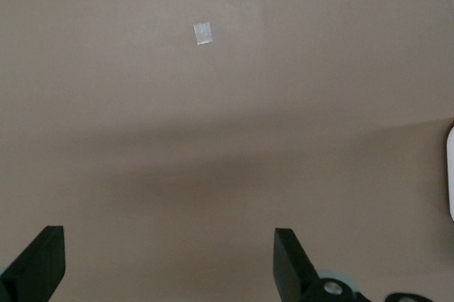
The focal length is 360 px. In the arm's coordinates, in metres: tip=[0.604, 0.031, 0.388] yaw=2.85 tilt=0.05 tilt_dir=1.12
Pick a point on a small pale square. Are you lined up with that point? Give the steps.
Small pale square: at (203, 34)
Going straight down, the gripper lands at: (188, 110)
Error right in the image ≈ 0.024 m
Error up in the image ≈ 0.108 m
Image right, in the arm's axes = (cos(yaw), sin(yaw)) = (cos(2.85), sin(2.85)) = (-0.958, 0.287)
Image up, in the arm's axes = (-sin(yaw), cos(yaw)) = (-0.287, -0.958)
Move = error right × image right + error up × image up = 0.024 × (-0.958, 0.287) + 0.108 × (-0.287, -0.958) = (-0.054, -0.097) m
New position = tip + move = (0.604, 0.031) + (-0.054, -0.097) = (0.550, -0.066) m
Distance to move = √((-0.054)² + (-0.097)²) = 0.111 m
Lined up (within 0.02 m)? 0.111 ≥ 0.02, so no
